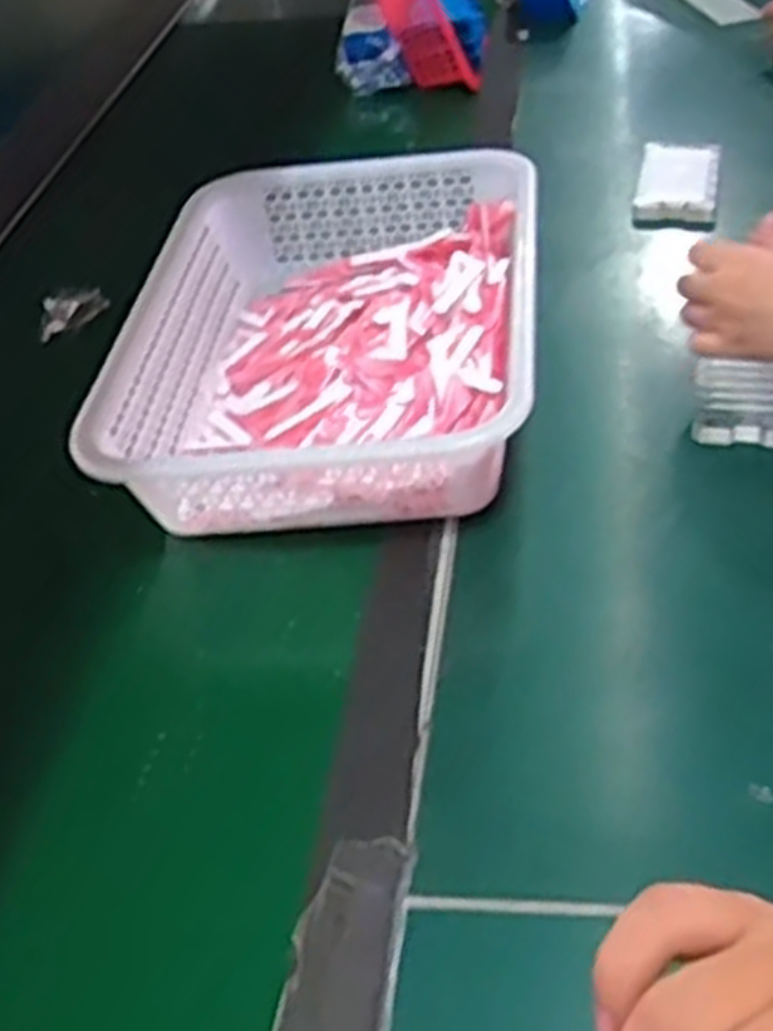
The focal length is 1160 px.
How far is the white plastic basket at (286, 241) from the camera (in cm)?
79.7
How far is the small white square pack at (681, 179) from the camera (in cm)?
101.4
